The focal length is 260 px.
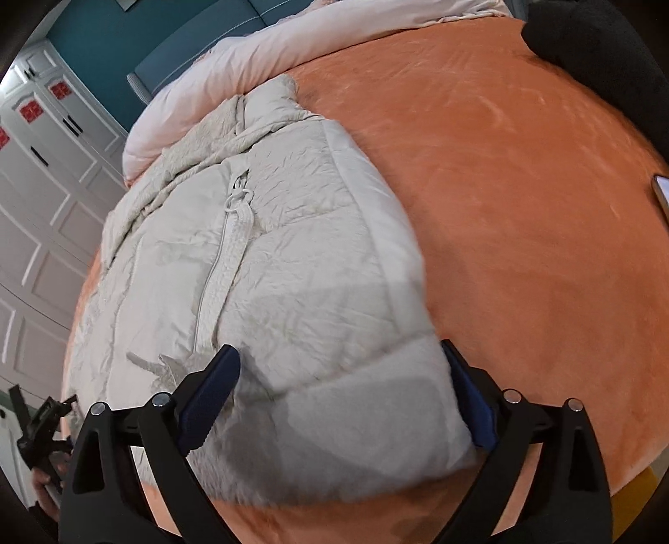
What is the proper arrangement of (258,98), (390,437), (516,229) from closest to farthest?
(390,437), (516,229), (258,98)

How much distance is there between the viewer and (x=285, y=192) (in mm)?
156

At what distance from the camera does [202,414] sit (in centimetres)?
7.2

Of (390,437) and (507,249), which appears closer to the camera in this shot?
(390,437)

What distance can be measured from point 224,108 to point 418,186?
0.351 meters

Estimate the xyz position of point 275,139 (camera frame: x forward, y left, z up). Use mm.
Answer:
(212, 52, 122)

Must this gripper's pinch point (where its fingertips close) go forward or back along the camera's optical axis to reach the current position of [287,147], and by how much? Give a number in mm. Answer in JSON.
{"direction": "forward", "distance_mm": 61}

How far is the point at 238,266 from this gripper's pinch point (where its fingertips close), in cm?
6.9

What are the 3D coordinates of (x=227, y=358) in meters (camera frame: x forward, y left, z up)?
(0.097, 0.044, -0.036)

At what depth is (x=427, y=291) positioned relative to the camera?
0.405 feet

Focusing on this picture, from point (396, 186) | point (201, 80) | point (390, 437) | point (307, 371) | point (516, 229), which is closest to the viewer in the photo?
point (390, 437)

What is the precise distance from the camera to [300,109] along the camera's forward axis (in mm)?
252

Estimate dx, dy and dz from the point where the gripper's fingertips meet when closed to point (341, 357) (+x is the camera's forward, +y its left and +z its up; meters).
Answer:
(-0.039, -0.002, 0.005)

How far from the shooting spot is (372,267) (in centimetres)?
10.3

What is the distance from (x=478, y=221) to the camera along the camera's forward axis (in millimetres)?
128

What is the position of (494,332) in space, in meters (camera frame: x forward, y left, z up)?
(0.098, -0.074, -0.028)

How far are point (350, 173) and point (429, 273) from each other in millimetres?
70

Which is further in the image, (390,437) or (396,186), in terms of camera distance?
(396,186)

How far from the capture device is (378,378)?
0.270 ft

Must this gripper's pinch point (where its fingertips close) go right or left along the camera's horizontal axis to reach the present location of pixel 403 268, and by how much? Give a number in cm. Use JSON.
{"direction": "right", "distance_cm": 2.6}

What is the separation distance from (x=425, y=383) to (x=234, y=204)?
0.565 feet

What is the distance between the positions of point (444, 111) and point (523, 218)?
0.466ft

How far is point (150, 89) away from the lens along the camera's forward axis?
43.32 inches

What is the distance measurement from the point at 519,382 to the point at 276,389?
0.339 ft

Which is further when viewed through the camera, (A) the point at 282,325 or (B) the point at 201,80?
(B) the point at 201,80

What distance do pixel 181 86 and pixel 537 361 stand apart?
1.102 meters

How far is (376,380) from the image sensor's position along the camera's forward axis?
0.270ft
